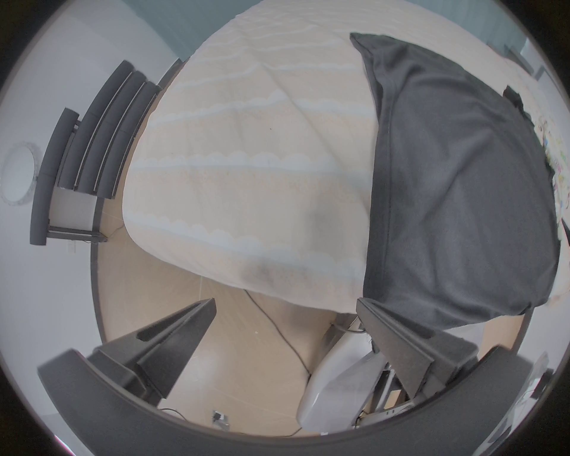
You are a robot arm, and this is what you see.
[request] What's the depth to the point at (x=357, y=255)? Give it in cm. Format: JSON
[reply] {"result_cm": 10.9}
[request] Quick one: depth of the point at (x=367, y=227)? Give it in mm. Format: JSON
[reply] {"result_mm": 108}
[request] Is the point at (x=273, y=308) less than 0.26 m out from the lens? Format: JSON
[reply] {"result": false}
